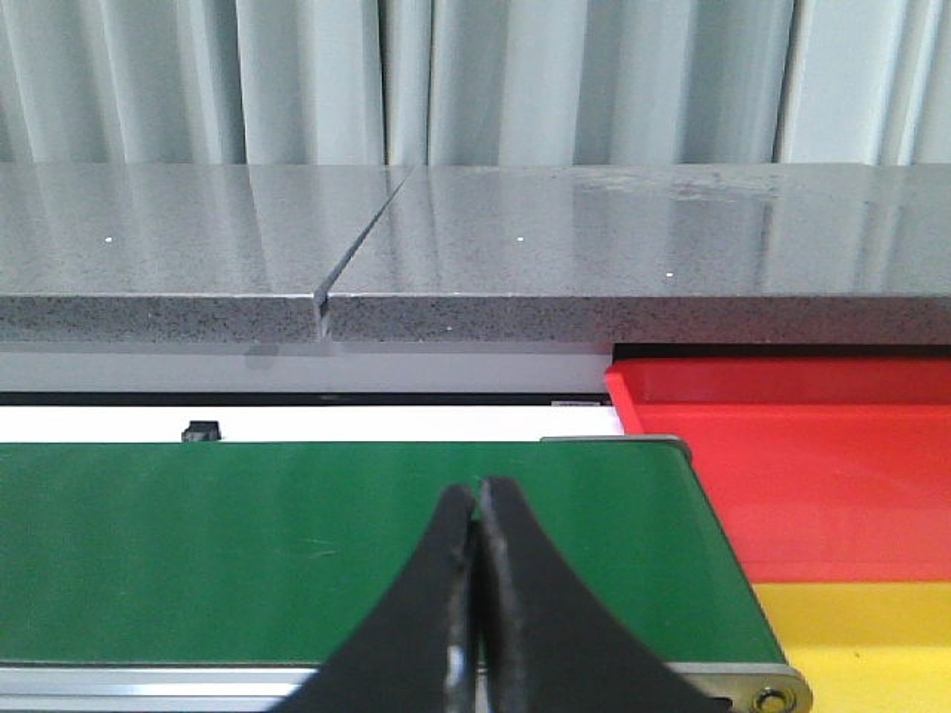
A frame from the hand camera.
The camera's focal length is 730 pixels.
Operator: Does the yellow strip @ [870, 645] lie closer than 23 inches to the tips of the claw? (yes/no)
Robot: yes
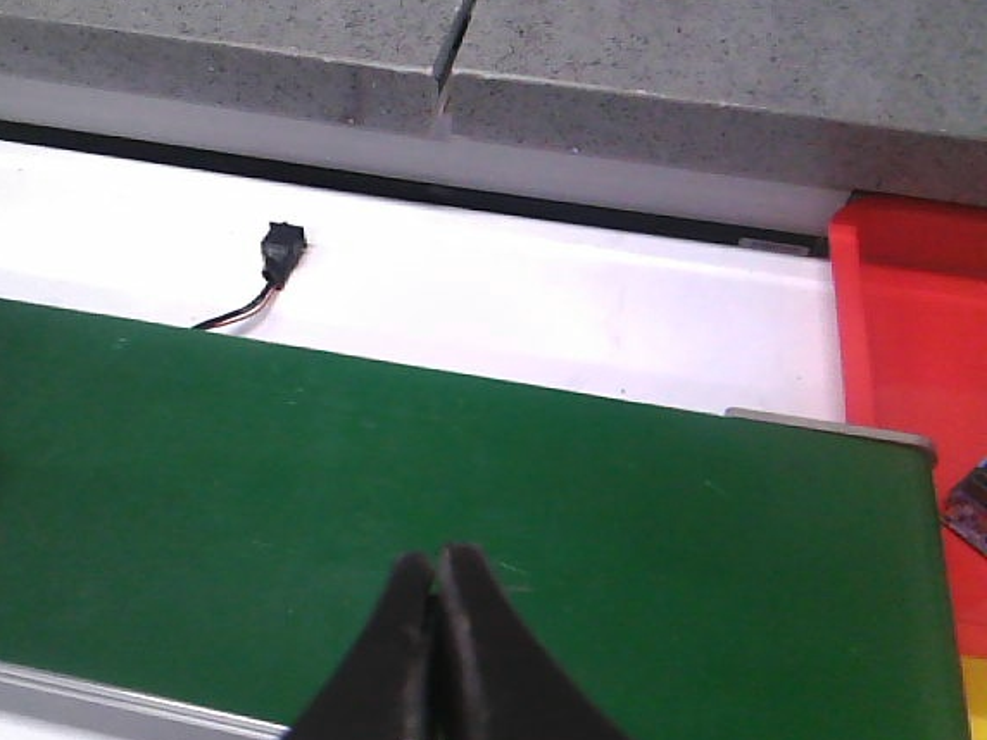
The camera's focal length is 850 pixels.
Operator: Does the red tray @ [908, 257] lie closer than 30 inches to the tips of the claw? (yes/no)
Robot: yes
